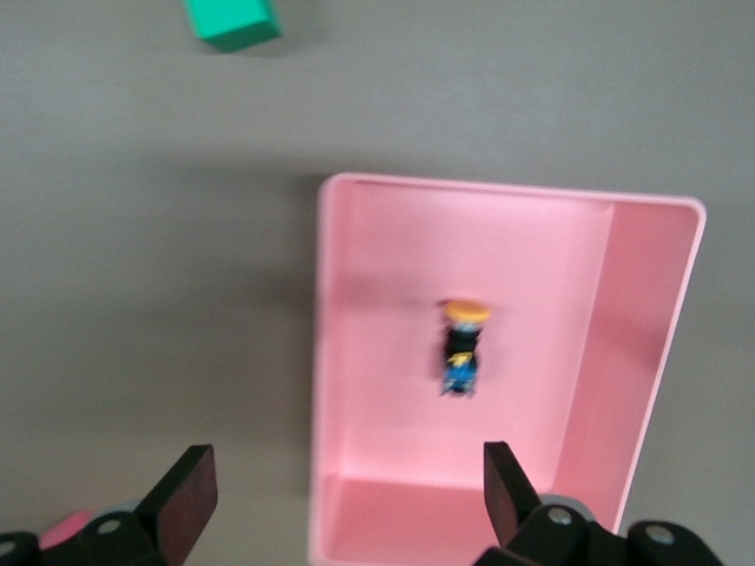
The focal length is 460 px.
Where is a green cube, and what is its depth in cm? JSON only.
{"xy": [231, 24], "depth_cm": 30.8}
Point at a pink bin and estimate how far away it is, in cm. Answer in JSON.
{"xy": [580, 271], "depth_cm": 39.6}
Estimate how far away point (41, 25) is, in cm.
35.5
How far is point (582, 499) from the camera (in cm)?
39.4
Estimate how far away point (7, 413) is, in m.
0.459
